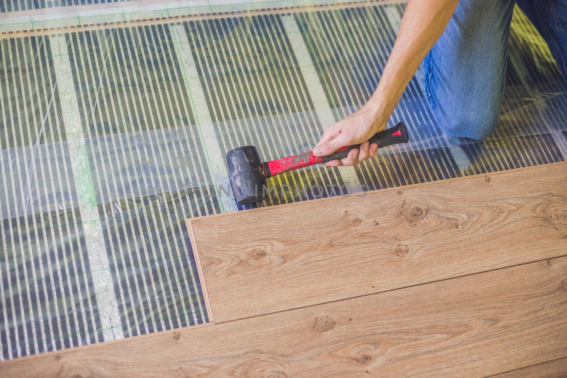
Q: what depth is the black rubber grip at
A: That's 116 centimeters.
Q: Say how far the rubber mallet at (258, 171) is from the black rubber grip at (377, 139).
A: The distance is about 21 centimeters.
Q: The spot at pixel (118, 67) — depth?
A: Approximately 126 centimeters.
